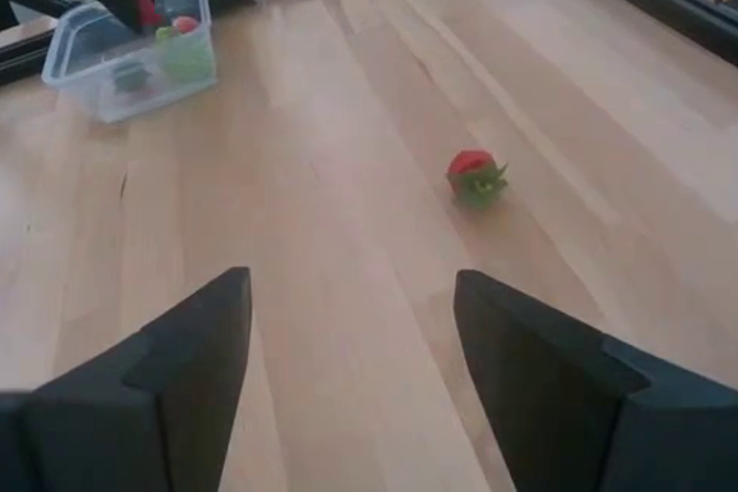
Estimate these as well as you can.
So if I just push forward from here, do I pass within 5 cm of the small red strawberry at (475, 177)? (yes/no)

No.

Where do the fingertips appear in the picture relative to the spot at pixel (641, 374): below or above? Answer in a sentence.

The fingertips appear above the spot at pixel (641, 374) in the picture.

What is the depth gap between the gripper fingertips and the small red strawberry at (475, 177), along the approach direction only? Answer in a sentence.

The approach-axis offset between the TCP and the small red strawberry at (475, 177) is 22.0 cm.

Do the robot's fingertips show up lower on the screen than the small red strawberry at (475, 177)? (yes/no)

Yes.

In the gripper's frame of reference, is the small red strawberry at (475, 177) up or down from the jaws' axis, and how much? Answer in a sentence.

The up/down move of the end effector in its own frame that lines it up with the small red strawberry at (475, 177) is 3.8 cm down.

